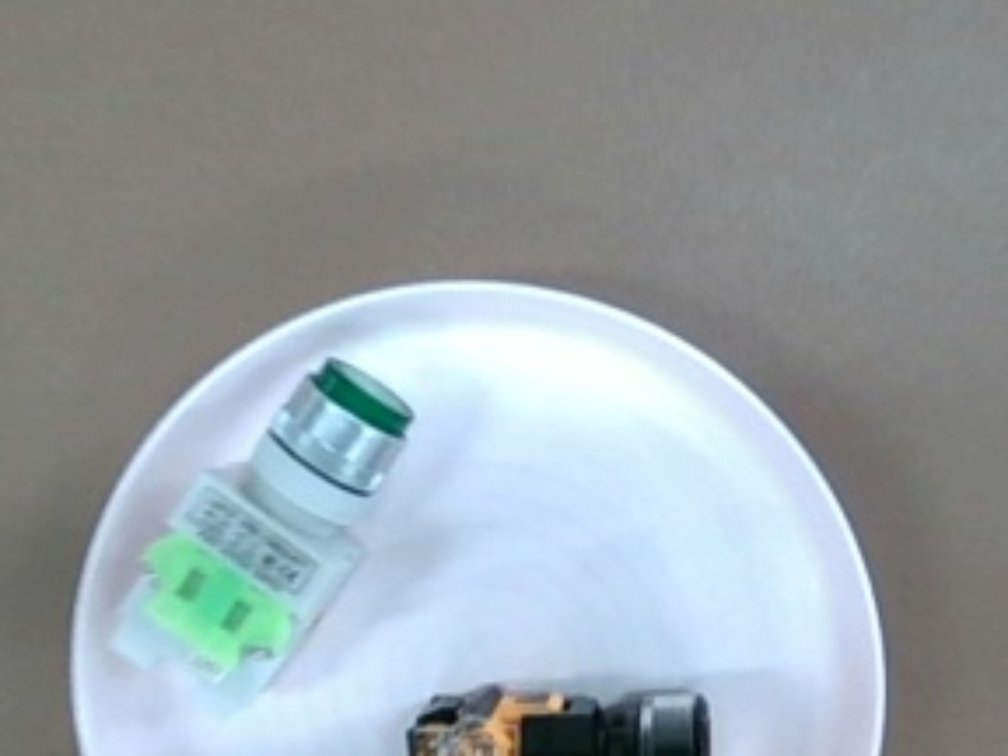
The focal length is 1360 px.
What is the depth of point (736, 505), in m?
0.313
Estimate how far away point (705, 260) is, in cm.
30.9
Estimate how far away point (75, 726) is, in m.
0.332
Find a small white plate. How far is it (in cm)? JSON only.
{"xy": [600, 519], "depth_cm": 31.7}
